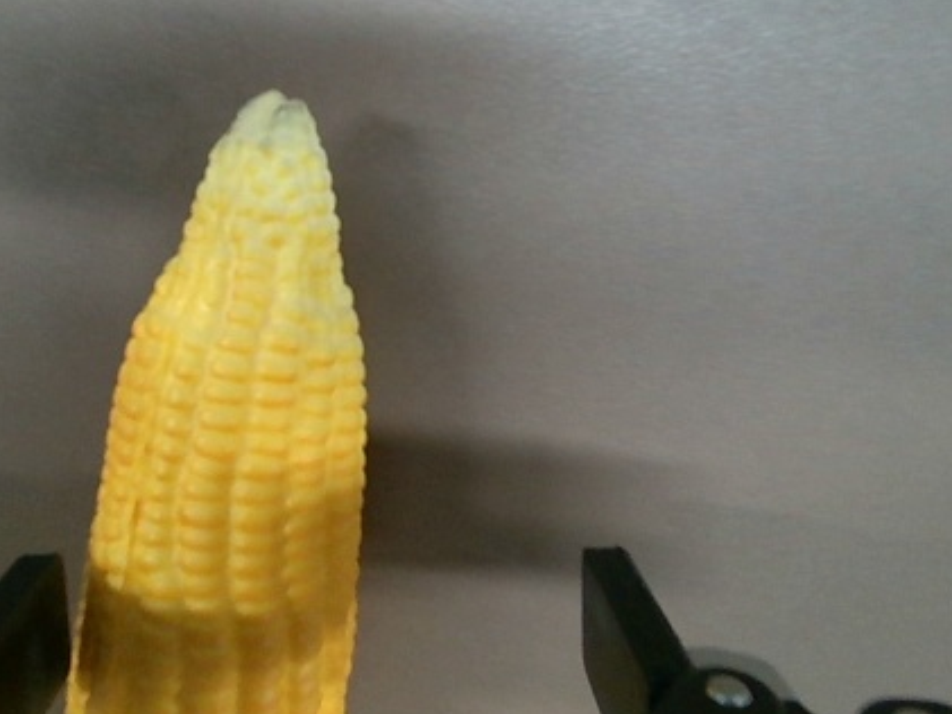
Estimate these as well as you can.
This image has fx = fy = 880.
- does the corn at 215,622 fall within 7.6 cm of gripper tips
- yes
